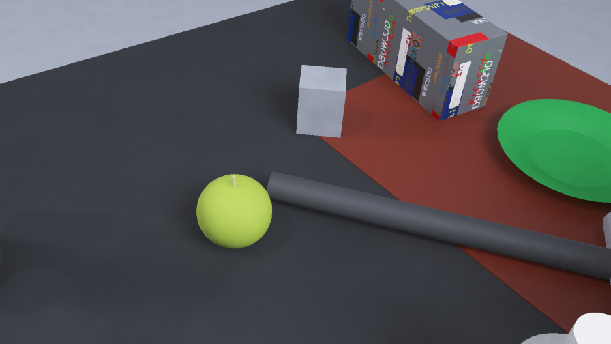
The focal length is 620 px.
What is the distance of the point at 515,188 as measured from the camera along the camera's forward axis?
578 millimetres

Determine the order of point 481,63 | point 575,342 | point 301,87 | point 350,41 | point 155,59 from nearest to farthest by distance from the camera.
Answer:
point 575,342
point 301,87
point 481,63
point 155,59
point 350,41

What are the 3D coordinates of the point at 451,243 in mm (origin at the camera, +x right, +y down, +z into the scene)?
(124, 61, 524)

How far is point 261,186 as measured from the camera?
0.494 meters

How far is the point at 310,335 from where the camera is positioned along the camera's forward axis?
1.473ft

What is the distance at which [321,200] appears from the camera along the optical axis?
1.716ft

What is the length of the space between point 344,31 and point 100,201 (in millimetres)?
391

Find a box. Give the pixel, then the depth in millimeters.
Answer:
(430,50), 625 millimeters

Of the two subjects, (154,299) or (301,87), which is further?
(301,87)

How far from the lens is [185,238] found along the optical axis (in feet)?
1.674

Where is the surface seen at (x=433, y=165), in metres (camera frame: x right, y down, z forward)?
(0.124, -0.006, 0.596)

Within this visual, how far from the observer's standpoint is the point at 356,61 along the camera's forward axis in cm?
72.9

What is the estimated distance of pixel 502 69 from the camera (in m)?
0.732

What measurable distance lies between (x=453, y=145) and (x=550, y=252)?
16.3 cm

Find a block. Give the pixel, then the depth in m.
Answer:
[321, 101], 0.591 m

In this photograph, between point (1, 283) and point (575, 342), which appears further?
point (1, 283)

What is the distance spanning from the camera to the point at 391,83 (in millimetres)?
696

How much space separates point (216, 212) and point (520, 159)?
301 millimetres

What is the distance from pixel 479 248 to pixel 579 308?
8.7 centimetres
